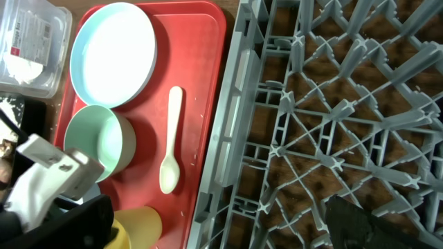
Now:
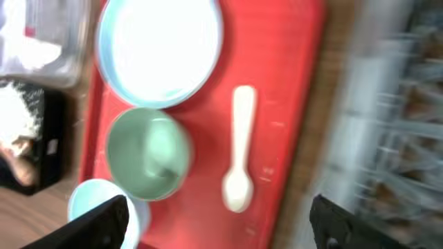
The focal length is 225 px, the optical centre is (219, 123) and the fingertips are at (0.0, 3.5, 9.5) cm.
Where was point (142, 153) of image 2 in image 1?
[96, 147]
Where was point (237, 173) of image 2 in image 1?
[168, 159]
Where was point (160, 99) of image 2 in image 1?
[114, 102]
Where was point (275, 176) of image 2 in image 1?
[197, 161]
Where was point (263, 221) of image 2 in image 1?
[190, 202]
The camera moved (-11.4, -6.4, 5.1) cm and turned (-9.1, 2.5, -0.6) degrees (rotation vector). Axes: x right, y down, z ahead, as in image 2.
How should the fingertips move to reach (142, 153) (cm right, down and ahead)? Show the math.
Match in image 1: (96, 147)
Lens distortion: small
Corrected for the turn = (96, 147) rotated by (9.1, -2.5, 0.6) degrees = (83, 110)
Parallax in x = 83 - 142 = -59 px
Pixels from centre = 83 - 219 = -136 px
Depth = (focal length · move right - pixels from centre · move ahead) / parallax = (225 · (-11.4) - (-136) · 5.1) / (-59) = (-2565 - (-693.6)) / (-59) = -1871.4 / (-59) = 31.7 cm
Right of the camera = (x - centre x) · depth / focal length = (142 - 219) · 31.7 / 225 = -10.8 cm
Down from the camera = (y - centre y) · depth / focal length = (153 - 123) · 31.7 / 225 = 4.2 cm
Offset = (right, down, depth) - fingertips = (-10.8, 4.2, 31.7) - (0.0, 3.5, 9.5) = (-10.8, 0.7, 22.2) cm
Would the fingertips close on that exact spot? no
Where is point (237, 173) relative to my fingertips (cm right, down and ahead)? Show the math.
Match in image 1: (168, 159)
Lens distortion: small
Corrected for the turn = (168, 159) rotated by (9.1, -2.5, 0.6) degrees = (158, 123)
Parallax in x = 158 - 237 = -79 px
Pixels from centre = 158 - 219 = -61 px
Depth = (focal length · move right - pixels from centre · move ahead) / parallax = (225 · (-11.4) - (-61) · 5.1) / (-79) = (-2565 - (-311.1)) / (-79) = -2253.9 / (-79) = 28.5 cm
Right of the camera = (x - centre x) · depth / focal length = (237 - 219) · 28.5 / 225 = 2.3 cm
Down from the camera = (y - centre y) · depth / focal length = (173 - 123) · 28.5 / 225 = 6.3 cm
Offset = (right, down, depth) - fingertips = (2.3, 6.3, 28.5) - (0.0, 3.5, 9.5) = (2.3, 2.8, 19.0) cm
Would the fingertips close on that exact spot? no
